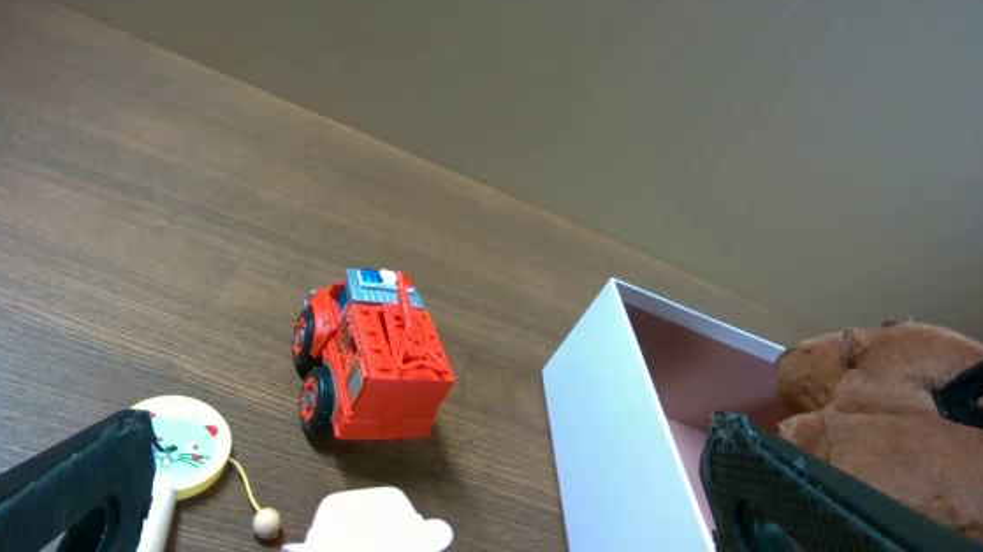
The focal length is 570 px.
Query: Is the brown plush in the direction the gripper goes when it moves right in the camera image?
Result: Yes.
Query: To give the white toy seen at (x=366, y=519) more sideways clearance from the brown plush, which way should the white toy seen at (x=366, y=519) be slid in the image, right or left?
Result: Left.
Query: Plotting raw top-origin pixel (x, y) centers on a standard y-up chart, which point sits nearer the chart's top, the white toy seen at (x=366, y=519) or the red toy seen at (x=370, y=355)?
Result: The white toy.
